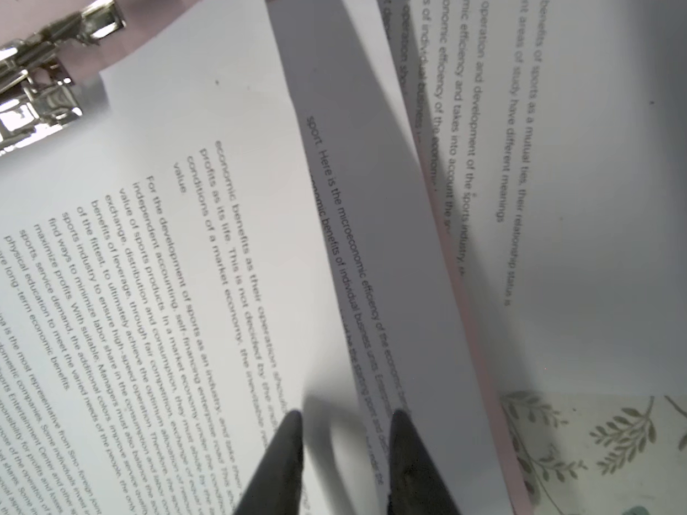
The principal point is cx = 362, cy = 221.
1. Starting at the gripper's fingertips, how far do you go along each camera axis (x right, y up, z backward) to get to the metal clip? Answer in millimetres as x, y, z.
(-111, 86, -25)
